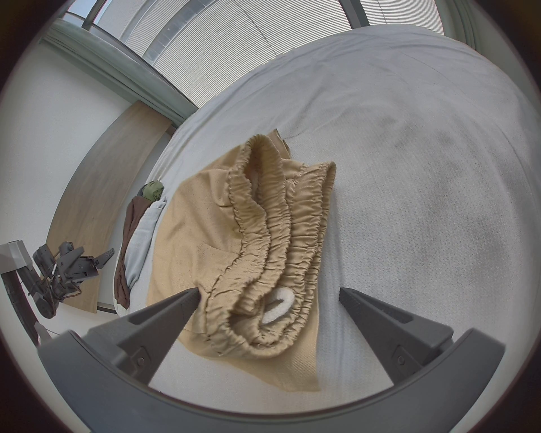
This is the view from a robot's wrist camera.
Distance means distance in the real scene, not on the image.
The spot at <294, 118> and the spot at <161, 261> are 0.265 m apart.
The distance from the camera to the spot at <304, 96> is 0.203 m.
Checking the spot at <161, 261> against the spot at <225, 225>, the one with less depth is the spot at <225, 225>.
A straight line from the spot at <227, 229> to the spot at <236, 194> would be 0.036 m long.
